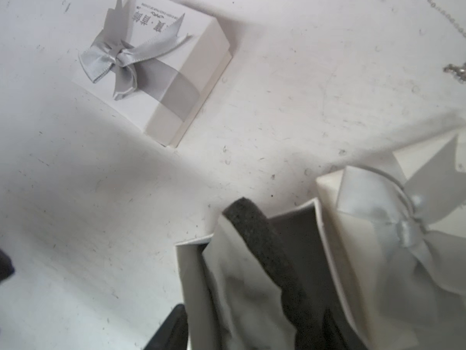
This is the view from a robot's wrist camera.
How far away does the closed bow box at 158,60 sit from the point where this was shot? Approximately 5.9 inches
Determine the lateral and vertical displacement of the end effector required to align it with the closed bow box at 158,60 in the gripper's own frame. Left: 2.2 inches; up: 2.9 inches
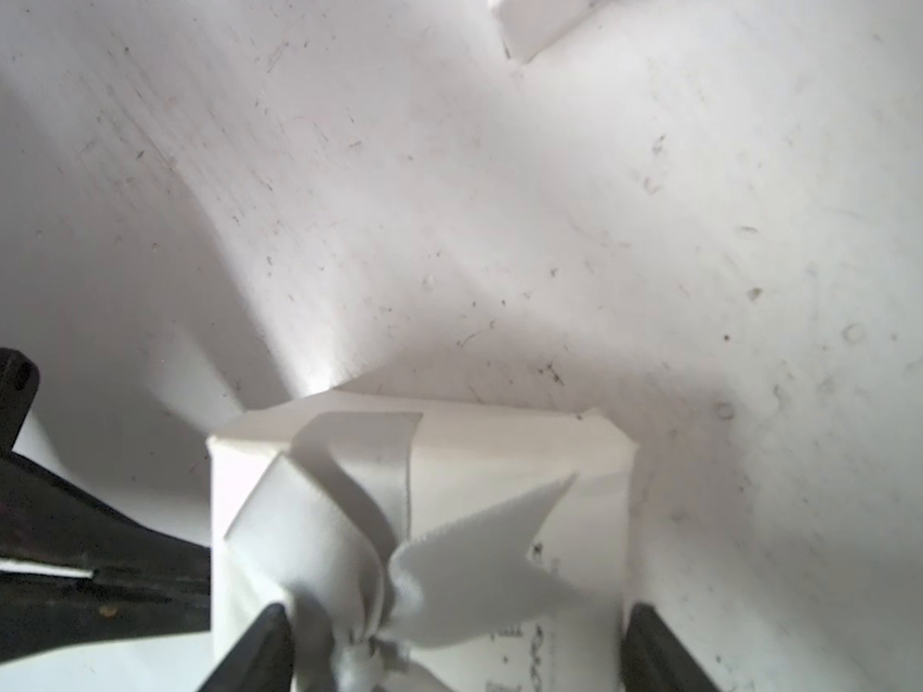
How far away does the small white jewelry box at 525,506 sit from the point where this was shot? Approximately 3.6 inches
Determine the lateral and vertical displacement of the end effector required to align it with the pale ribbon bow at 381,579 in the gripper's own frame. Left: 0.5 inches; up: 0.5 inches
